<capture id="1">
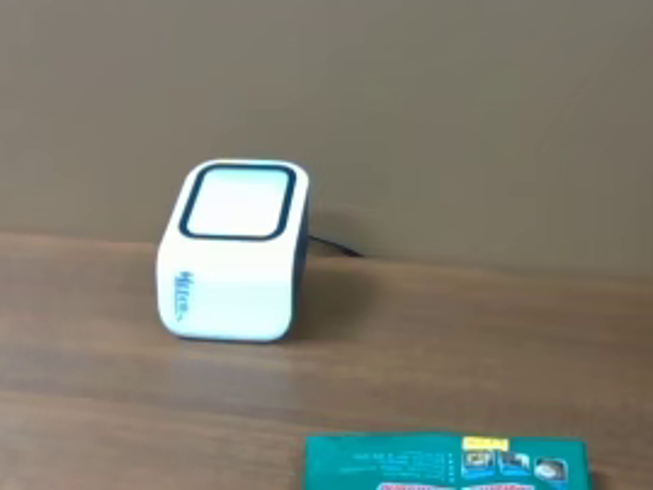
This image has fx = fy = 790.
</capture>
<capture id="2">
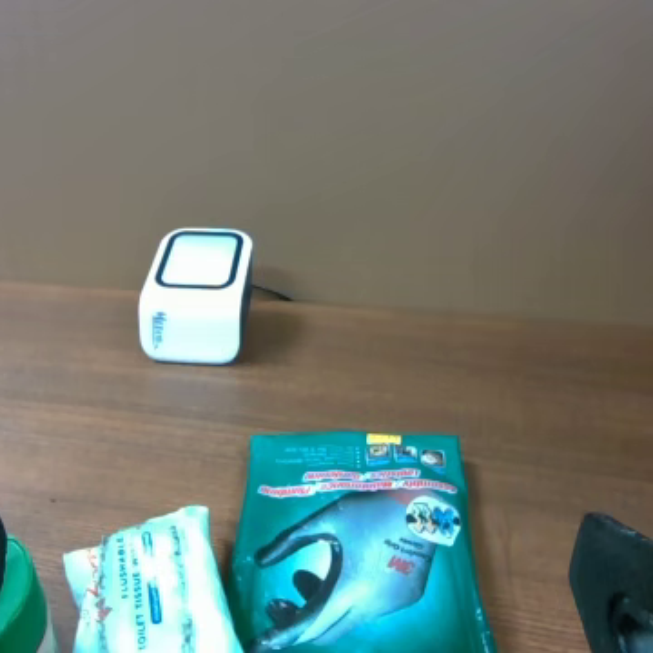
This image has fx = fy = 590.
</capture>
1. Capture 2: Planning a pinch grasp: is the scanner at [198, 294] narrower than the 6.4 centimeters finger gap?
No
